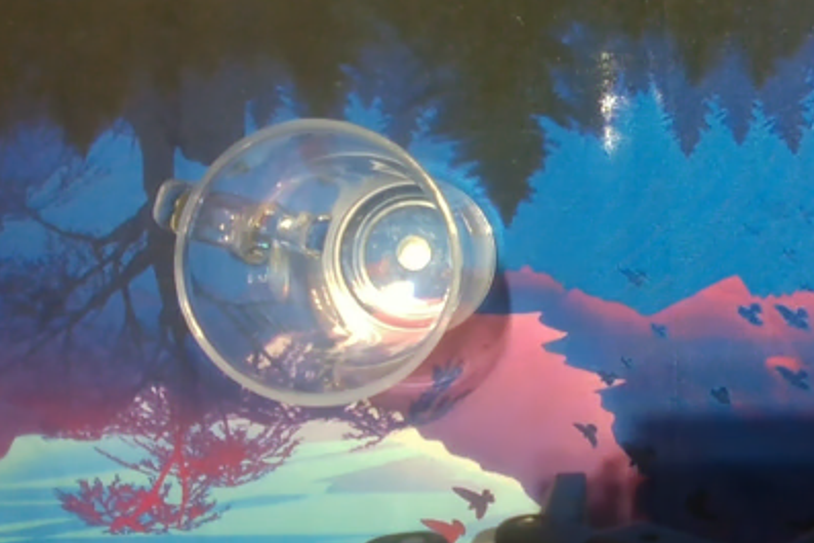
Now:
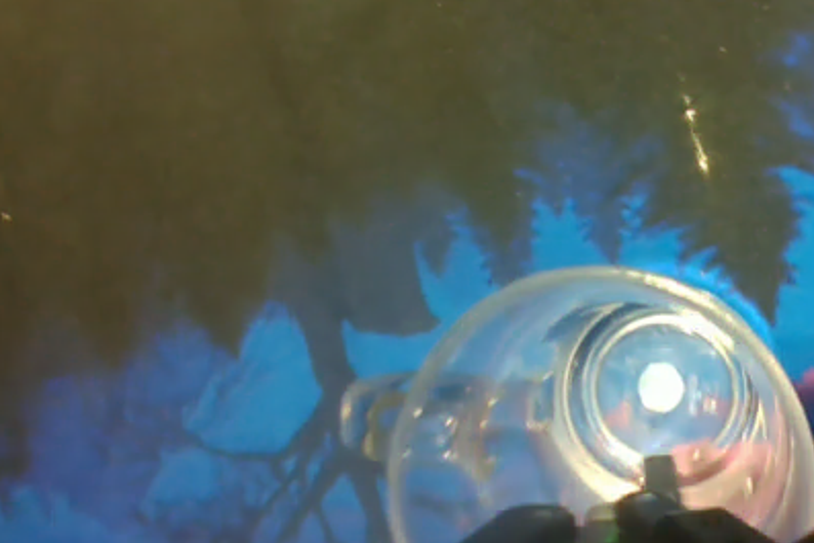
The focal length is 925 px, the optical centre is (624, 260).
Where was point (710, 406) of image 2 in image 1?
[445, 275]
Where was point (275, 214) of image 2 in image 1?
[140, 51]
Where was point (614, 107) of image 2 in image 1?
[428, 38]
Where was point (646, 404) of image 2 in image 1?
[401, 263]
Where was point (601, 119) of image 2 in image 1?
[417, 45]
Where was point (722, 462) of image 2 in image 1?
[446, 317]
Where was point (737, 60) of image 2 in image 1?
[527, 28]
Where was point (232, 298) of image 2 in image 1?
[90, 108]
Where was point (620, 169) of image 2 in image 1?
[422, 86]
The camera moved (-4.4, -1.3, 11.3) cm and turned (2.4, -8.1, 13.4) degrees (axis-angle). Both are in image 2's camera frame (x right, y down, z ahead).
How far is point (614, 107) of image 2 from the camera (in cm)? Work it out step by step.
Same point in image 1: (428, 38)
Lens distortion: small
Corrected for the turn = (428, 38) rotated by (-2.4, 8.1, -13.4) degrees = (522, 118)
Disparity in x = 522 - 614 = -92 px
Pixels from centre = 522 - 624 = -102 px
Depth = (focal length · move right - pixels from centre · move ahead) / disparity = (925 · (-4.4) - (-102) · 11.3) / (-92) = (-4070 - (-1152.6)) / (-92) = -2917.4 / (-92) = 31.7 cm
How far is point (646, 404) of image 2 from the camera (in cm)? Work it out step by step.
Same point in image 1: (401, 263)
Lens distortion: small
Corrected for the turn = (401, 263) rotated by (-2.4, 8.1, -13.4) degrees = (545, 336)
Disparity in x = 545 - 646 = -101 px
Pixels from centre = 545 - 624 = -79 px
Depth = (focal length · move right - pixels from centre · move ahead) / disparity = (925 · (-4.4) - (-79) · 11.3) / (-101) = (-4070 - (-892.7)) / (-101) = -3177.3 / (-101) = 31.5 cm
